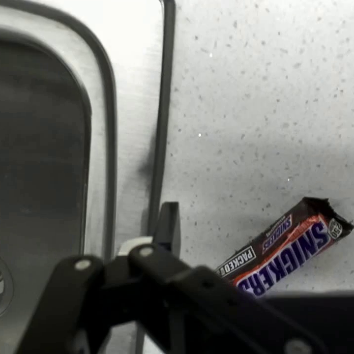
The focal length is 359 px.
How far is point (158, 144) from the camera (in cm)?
23.1
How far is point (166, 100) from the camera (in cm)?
22.3
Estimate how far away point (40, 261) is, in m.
0.409
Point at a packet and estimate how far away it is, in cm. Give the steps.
Location: (284, 248)
Edges: (268, 228), (299, 267)
Apparent size = sqrt((299 - 268)**2 + (267 - 228)**2) = 50 px
Actual size ~ 3.2 cm
Depth = focal length * actual size / apparent size = 359 * 3.2 / 50 = 23.0 cm
